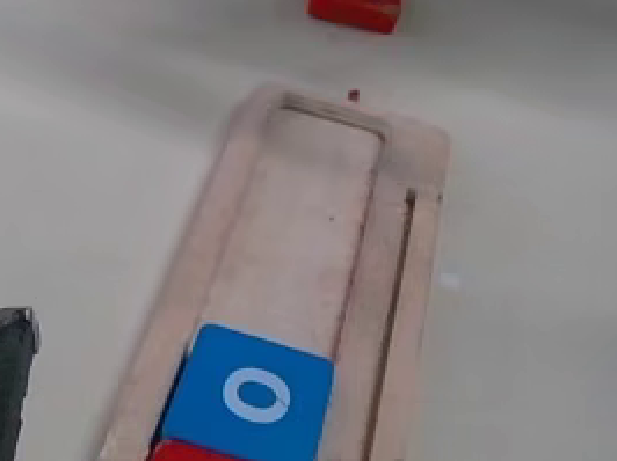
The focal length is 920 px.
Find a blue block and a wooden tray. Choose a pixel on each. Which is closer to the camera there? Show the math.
Blue block: at (249, 401), depth ≈ 18.6 cm
Wooden tray: at (309, 239), depth ≈ 22.7 cm
Depths: 18.6 < 22.7
Answer: blue block
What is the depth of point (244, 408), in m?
0.18
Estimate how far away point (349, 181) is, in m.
0.24
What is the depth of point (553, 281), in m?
0.24
